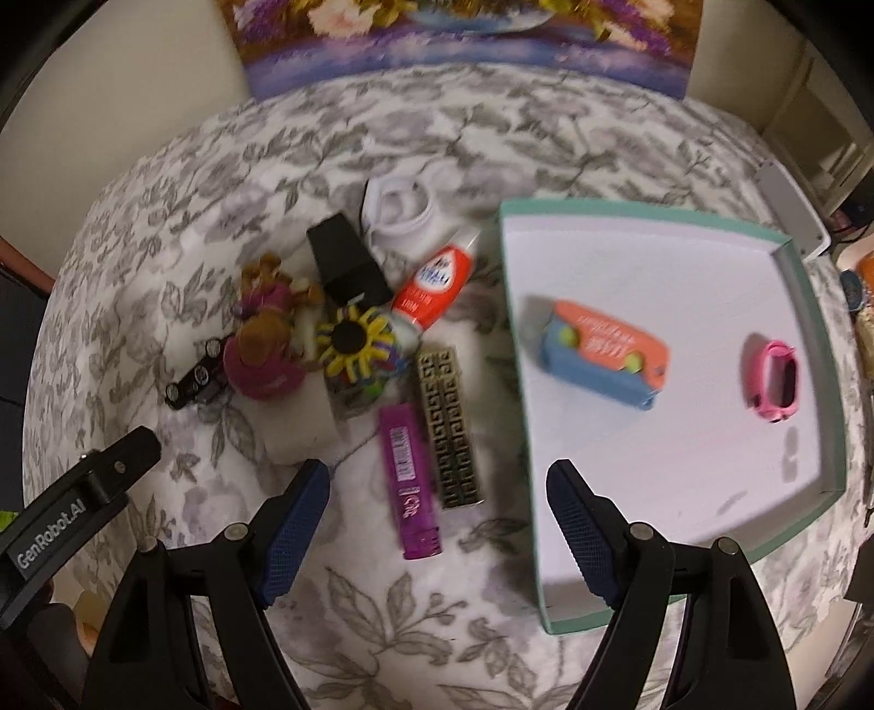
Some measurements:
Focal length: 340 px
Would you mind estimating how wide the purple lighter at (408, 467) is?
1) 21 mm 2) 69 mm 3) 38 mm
1) 21 mm
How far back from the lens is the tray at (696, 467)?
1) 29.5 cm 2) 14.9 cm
2) 14.9 cm
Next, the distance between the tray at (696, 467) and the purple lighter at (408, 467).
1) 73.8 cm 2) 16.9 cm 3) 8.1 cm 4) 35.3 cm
2) 16.9 cm
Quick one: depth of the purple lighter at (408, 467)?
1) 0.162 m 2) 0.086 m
1) 0.162 m
